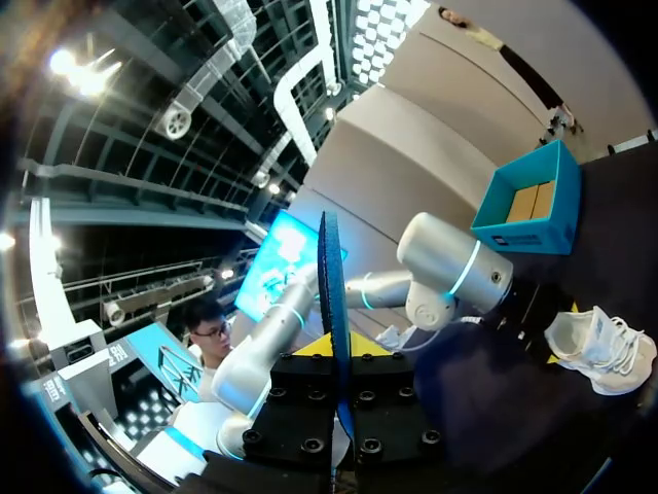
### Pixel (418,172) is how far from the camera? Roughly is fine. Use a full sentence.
The distance between the lens and pixel (418,172) is 160cm.

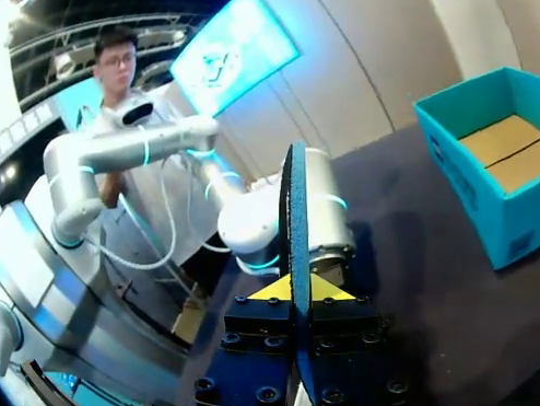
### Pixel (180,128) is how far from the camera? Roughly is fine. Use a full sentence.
The distance between the lens and pixel (180,128) is 56cm.

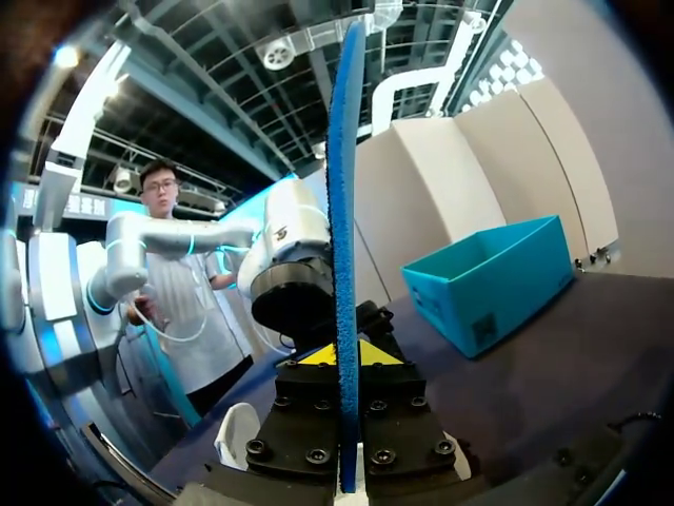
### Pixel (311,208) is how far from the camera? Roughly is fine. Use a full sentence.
The distance between the lens and pixel (311,208) is 30cm.

